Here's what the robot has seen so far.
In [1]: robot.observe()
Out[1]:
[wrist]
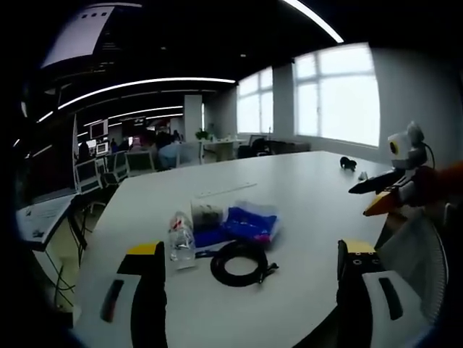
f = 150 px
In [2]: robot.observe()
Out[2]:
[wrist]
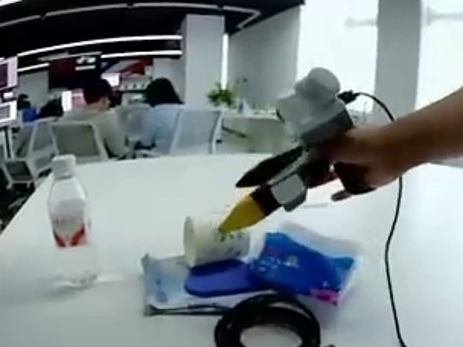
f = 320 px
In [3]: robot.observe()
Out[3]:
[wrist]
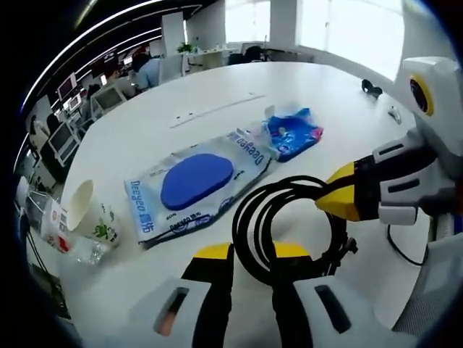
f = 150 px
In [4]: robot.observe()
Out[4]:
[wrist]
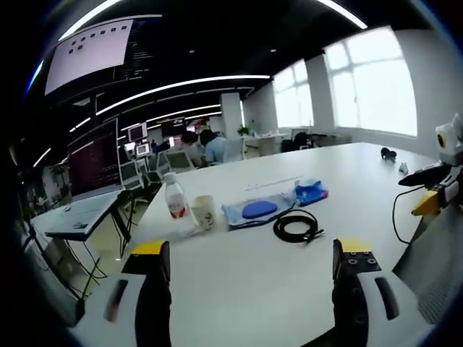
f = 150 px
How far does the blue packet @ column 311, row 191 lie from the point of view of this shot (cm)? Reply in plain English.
Maybe 51.1 cm.
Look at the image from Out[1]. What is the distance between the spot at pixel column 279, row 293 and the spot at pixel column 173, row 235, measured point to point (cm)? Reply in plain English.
24.5 cm or so.
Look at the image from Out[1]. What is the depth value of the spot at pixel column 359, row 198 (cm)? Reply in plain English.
Looks like 53.4 cm.
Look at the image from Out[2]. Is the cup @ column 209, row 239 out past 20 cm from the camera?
Yes
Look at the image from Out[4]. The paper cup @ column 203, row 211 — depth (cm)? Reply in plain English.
38.3 cm from the camera.
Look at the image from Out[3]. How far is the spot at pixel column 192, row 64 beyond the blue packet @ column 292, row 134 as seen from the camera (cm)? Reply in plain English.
It's 348.1 cm farther away.
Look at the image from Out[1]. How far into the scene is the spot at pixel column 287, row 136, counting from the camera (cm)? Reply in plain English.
About 314.4 cm.
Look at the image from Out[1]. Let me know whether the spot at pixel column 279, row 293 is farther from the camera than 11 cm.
Yes
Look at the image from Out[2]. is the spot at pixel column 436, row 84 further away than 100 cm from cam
Yes
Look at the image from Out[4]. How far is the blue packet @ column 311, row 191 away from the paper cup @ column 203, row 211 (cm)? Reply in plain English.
I'd say 36.7 cm.
